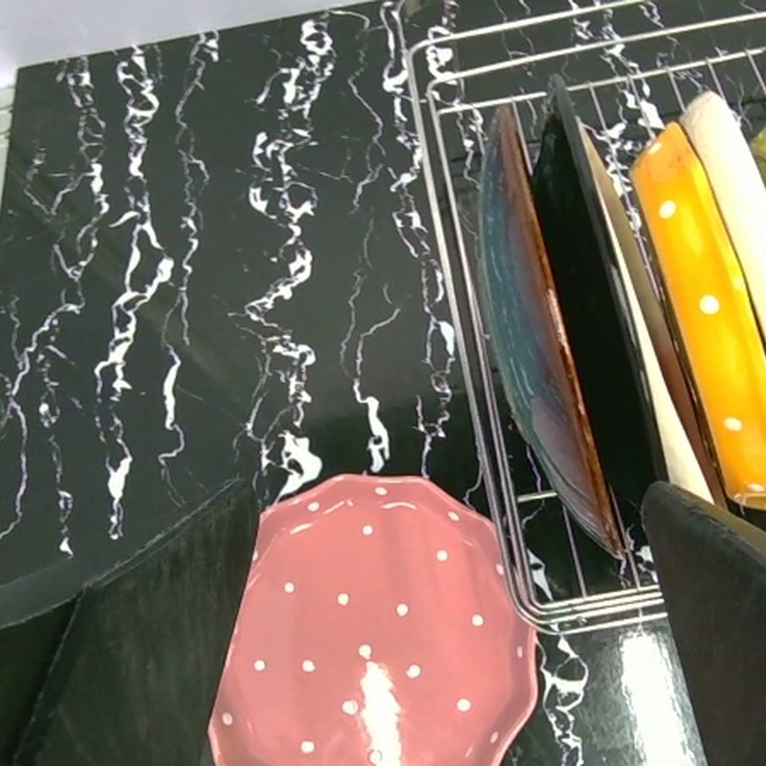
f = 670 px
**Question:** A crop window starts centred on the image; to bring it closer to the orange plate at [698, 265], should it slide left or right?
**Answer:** Right.

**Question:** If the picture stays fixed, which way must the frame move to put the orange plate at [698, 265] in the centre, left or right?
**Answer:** Right.

